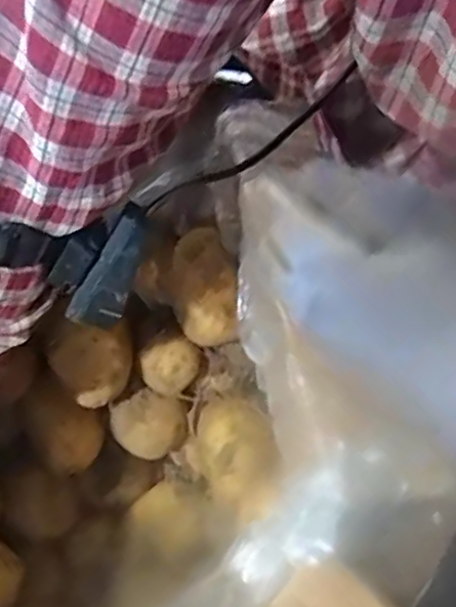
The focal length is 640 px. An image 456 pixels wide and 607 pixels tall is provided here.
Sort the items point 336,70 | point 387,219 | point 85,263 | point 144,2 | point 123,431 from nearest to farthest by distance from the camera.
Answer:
1. point 144,2
2. point 387,219
3. point 85,263
4. point 336,70
5. point 123,431

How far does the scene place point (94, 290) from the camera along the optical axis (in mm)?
351

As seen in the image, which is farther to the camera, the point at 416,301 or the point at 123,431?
the point at 123,431

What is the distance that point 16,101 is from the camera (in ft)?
0.907

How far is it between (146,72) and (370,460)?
19.2 centimetres

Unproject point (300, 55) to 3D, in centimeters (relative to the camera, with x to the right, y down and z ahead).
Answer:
(5.0, -17.1, 45.0)

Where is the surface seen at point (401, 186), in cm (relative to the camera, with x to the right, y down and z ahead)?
(7.4, -5.0, 27.8)

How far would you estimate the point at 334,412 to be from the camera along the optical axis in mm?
298

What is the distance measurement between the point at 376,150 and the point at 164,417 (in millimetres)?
277

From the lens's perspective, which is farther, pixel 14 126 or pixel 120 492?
pixel 120 492

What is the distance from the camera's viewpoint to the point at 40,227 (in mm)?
327

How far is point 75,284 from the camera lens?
353mm

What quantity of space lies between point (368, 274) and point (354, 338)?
26 mm

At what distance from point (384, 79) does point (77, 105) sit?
130 millimetres

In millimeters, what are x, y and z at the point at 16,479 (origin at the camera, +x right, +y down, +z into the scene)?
(-191, 160, 574)

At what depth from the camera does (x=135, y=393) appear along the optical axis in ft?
1.820

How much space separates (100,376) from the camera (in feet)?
1.658

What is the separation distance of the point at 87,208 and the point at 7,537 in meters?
0.356

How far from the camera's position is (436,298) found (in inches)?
9.37

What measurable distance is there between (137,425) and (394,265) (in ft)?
1.169

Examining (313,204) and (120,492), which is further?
(120,492)

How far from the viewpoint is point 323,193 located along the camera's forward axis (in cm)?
27.4

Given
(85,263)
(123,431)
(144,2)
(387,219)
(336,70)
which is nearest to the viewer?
(144,2)
